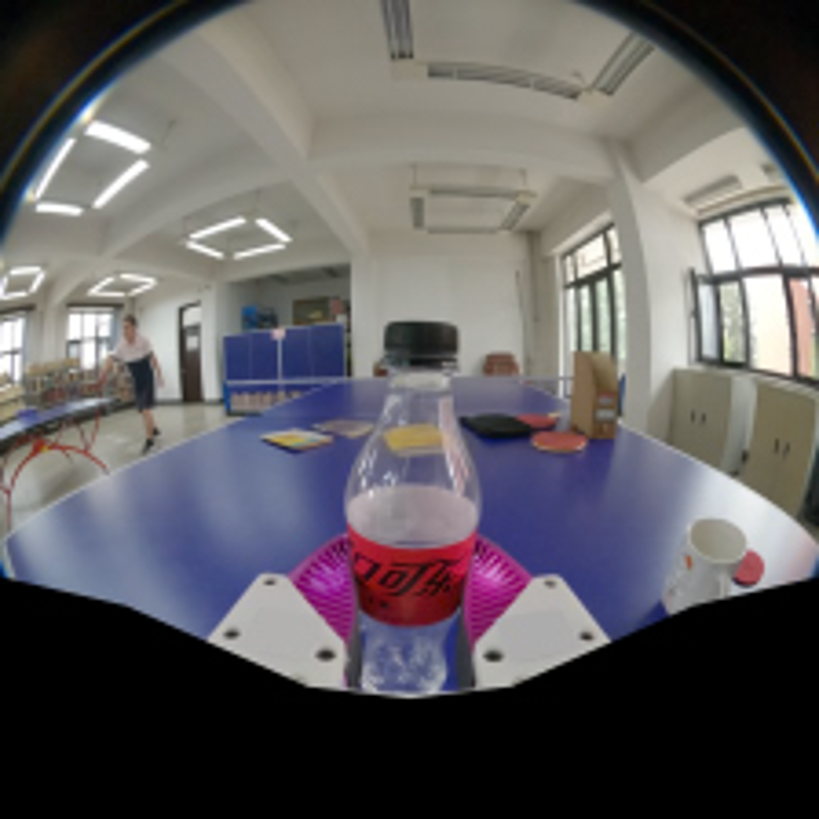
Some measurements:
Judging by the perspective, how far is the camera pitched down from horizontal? 10 deg
